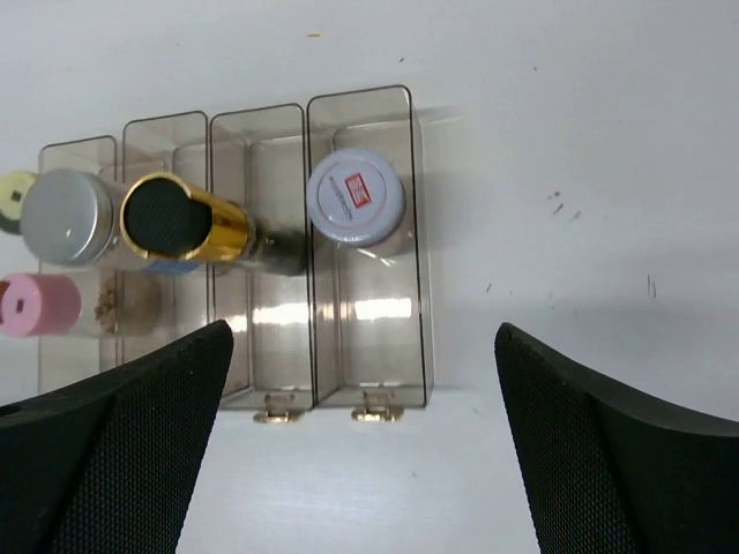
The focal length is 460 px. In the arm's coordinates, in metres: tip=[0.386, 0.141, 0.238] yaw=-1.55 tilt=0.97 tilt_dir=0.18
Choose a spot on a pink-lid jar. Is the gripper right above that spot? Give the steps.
Pink-lid jar: pixel (81, 302)
Going straight down, the gripper lands at: (438, 320)
Offset right in the image ≈ -0.262 m
Offset up in the image ≈ 0.011 m
Image right, in the arm's axes = (cos(yaw), sin(yaw)) = (cos(-1.55), sin(-1.55)) = (0.021, -1.000)
Image up, in the arm's axes = (-sin(yaw), cos(yaw)) = (1.000, 0.021)
Move = offset right · image right + offset up · image up = -0.262 · (0.021, -1.000) + 0.011 · (1.000, 0.021) = (0.005, 0.262) m
New position = tip + move = (0.386, 0.141) + (0.005, 0.262) = (0.391, 0.403) m
Length of the move = √(0.005² + 0.262²) = 0.262 m
Lined up (within 0.02 m)? 0.262 ≥ 0.02, so no
